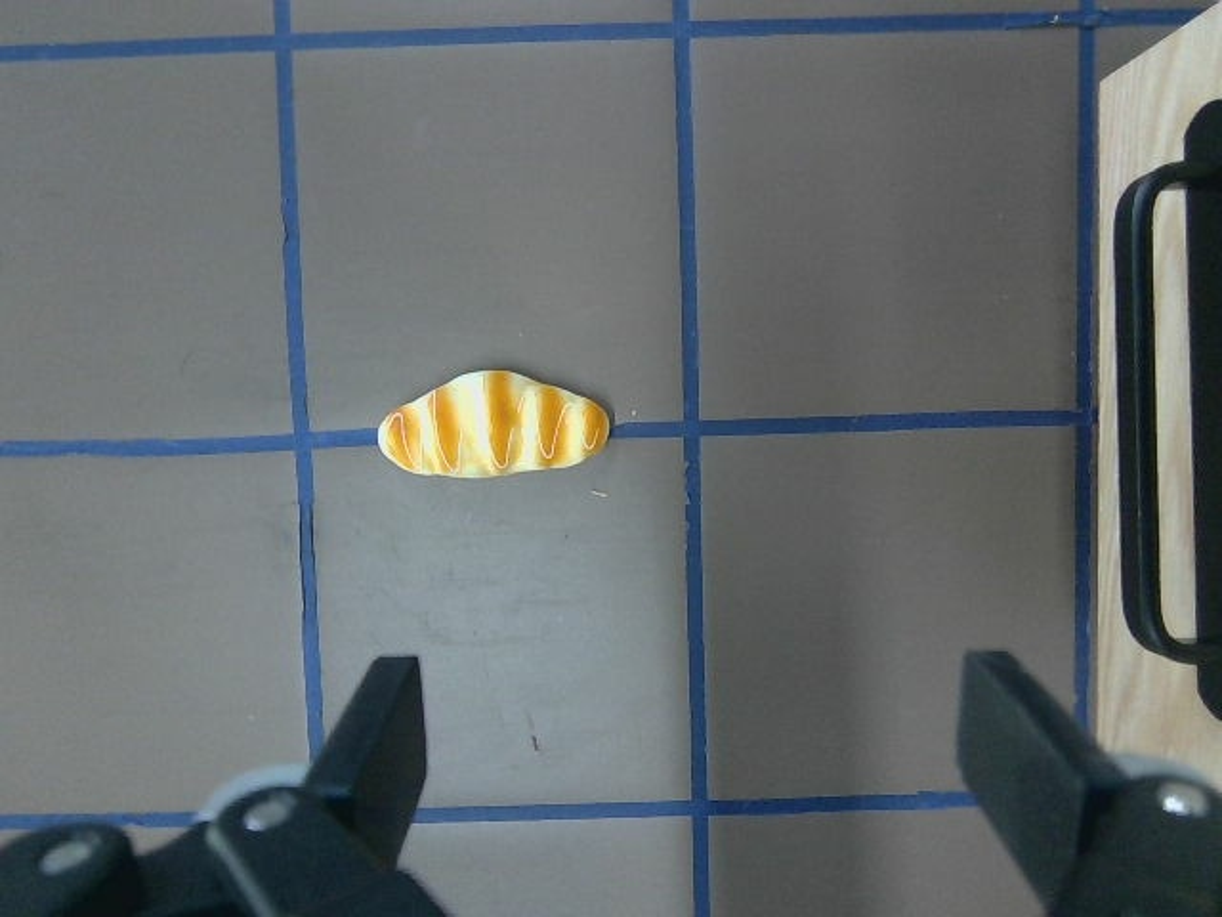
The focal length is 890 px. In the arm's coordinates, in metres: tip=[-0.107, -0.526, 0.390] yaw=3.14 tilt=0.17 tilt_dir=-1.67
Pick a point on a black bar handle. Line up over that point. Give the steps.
Black bar handle: pixel (1135, 211)
Spot straight below the gripper: (652, 495)
Gap right in the picture ≈ 0.154 m
Gap up in the picture ≈ 0.110 m
Picture right, in the arm's axes = (cos(yaw), sin(yaw)) = (cos(3.14), sin(3.14)) = (-1.000, 0.002)
Picture up, in the arm's axes = (-sin(yaw), cos(yaw)) = (-0.002, -1.000)
Move = gap right × picture right + gap up × picture up = 0.154 × (-1.000, 0.002) + 0.110 × (-0.002, -1.000) = (-0.154, -0.110) m
Goal = tip + move = (-0.107, -0.526) + (-0.154, -0.110) = (-0.261, -0.636) m
Length of the move = √((-0.154)² + (-0.110)²) = 0.189 m
Lined up to begin with (within 0.02 m)? 0.189 ≥ 0.02, so no
